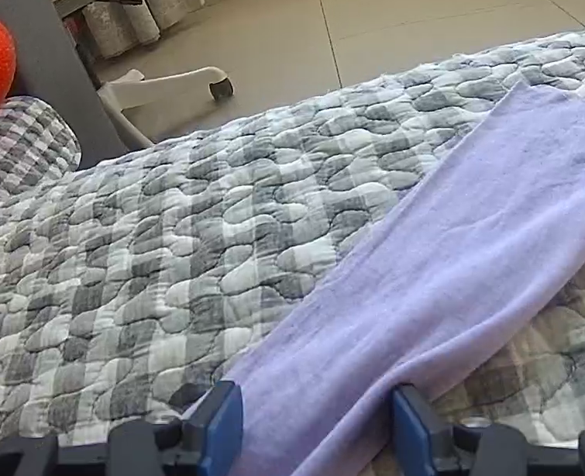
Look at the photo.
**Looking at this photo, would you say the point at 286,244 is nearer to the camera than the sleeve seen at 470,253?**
no

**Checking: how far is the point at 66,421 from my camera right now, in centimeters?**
about 20.1 centimeters

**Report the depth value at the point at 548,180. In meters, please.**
about 0.195 meters

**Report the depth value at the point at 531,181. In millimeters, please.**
about 201 millimeters

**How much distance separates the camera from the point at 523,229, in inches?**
about 6.7 inches

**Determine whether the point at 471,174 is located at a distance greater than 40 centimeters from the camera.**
no

